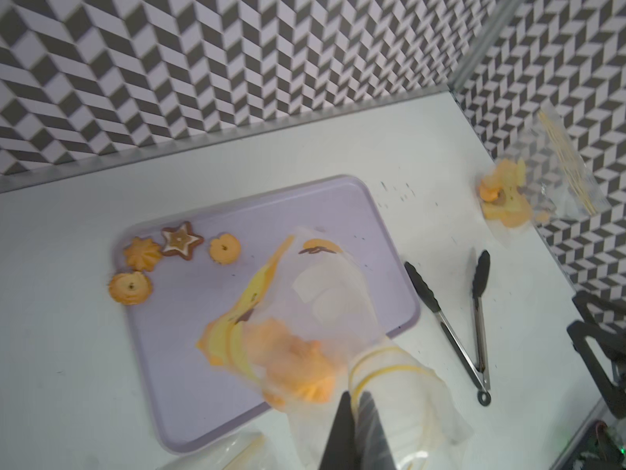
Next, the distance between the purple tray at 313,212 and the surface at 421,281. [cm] 22.1 cm
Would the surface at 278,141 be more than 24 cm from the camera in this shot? yes
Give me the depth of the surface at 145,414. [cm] 32.3 cm
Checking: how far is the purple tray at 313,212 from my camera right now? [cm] 46.7 cm
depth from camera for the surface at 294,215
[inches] 18.0 in
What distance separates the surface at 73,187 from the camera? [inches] 16.3 in
